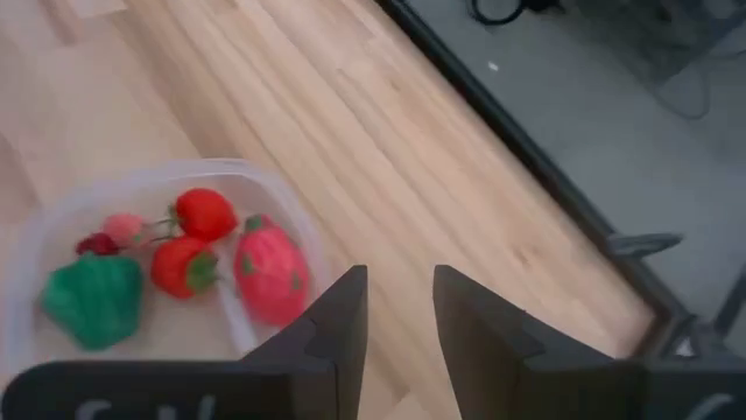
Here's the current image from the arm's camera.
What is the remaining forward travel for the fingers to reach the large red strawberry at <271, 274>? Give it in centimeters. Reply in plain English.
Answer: In the gripper's forward direction, the gap from the tips to the large red strawberry at <271, 274> measures 11.8 centimetres.
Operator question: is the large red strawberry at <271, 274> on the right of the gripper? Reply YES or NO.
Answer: NO
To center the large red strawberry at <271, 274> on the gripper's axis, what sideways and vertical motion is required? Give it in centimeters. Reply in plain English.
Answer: To line the gripper up with the large red strawberry at <271, 274> in its own frame, it should move 7.5 centimetres to the left and 6.7 centimetres down.
